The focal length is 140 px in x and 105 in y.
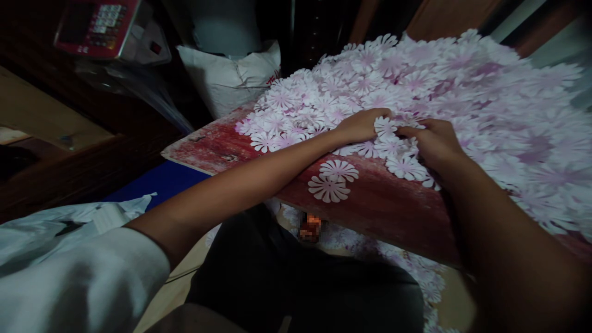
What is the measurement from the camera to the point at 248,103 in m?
0.39

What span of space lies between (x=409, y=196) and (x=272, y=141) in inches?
9.69

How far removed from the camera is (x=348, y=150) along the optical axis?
26.4cm

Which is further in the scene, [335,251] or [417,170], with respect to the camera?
[335,251]

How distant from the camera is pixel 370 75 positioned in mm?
287

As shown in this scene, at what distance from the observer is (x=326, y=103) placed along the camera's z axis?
315 mm

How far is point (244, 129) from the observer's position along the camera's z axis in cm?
29.1

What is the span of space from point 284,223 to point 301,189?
477 mm

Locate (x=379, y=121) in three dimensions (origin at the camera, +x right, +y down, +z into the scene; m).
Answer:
(0.147, -0.098, 0.237)

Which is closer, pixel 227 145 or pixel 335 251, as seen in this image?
pixel 227 145

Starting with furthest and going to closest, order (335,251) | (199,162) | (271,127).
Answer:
(335,251)
(271,127)
(199,162)

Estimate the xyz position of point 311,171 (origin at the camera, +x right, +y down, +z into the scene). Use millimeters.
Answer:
(35, 12, 234)

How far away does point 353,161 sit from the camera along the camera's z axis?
25.3 centimetres

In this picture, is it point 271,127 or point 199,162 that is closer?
point 199,162

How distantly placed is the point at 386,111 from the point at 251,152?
0.870ft

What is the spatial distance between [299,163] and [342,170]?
0.08m

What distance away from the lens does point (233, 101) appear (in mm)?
472

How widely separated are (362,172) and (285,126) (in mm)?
180

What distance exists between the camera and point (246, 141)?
280 millimetres

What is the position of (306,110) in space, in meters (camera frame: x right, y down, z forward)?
(0.035, -0.151, 0.293)

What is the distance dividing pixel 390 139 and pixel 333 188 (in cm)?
16.3

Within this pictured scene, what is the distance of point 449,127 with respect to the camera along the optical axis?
220 mm

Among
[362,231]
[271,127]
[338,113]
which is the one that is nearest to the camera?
[362,231]
